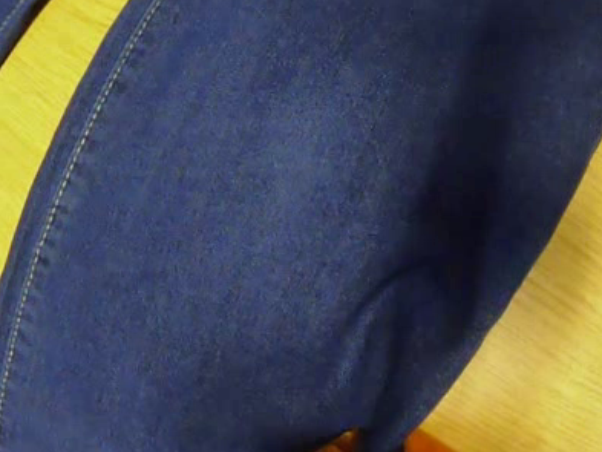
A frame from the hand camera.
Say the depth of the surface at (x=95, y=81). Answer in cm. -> Roughly 17.7 cm from the viewpoint.
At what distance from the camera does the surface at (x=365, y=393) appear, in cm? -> It's 14.1 cm away.
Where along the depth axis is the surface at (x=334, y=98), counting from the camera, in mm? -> The camera is 151 mm from the surface at (x=334, y=98).
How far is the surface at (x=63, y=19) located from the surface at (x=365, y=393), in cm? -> Best guess: 22.1 cm.
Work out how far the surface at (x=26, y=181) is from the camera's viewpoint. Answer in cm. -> Close to 18.9 cm.
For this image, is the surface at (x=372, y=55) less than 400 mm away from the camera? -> Yes.
